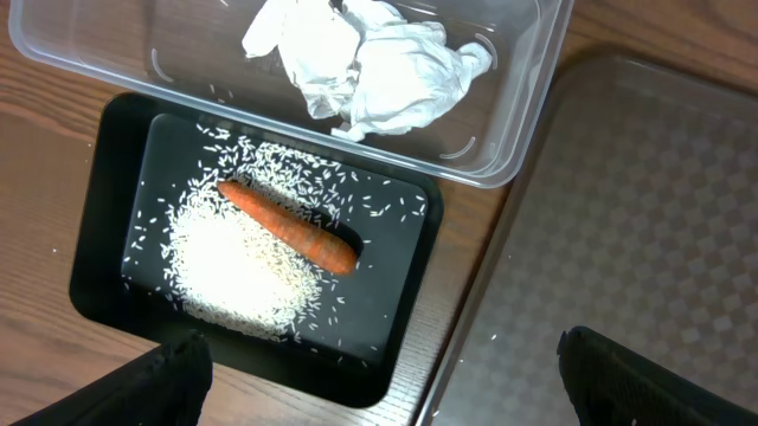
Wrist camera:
From the fingertips, the distance to the black tray at (151, 141) comes to 0.33 m.
The carrot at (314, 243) lies to the gripper's left.
The forward distance from the fingertips along the tool axis to the carrot is 0.19 m.
